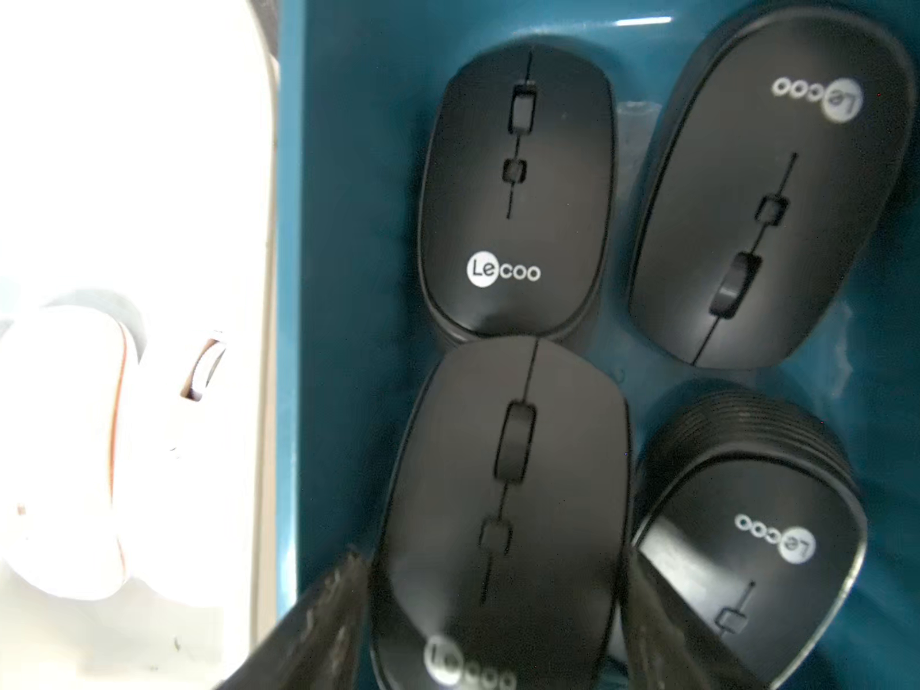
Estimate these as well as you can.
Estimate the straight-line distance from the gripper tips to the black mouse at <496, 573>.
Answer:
0.014 m
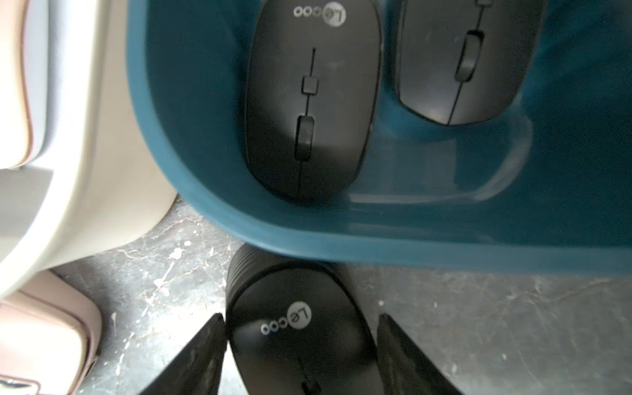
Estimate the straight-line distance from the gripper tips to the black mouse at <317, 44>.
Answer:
0.107 m
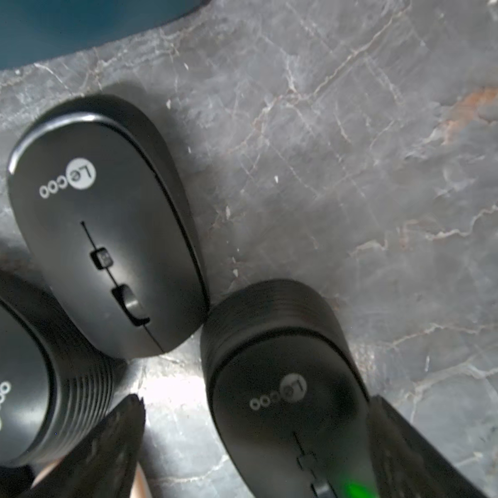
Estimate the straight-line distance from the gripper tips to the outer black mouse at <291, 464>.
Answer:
0.020 m
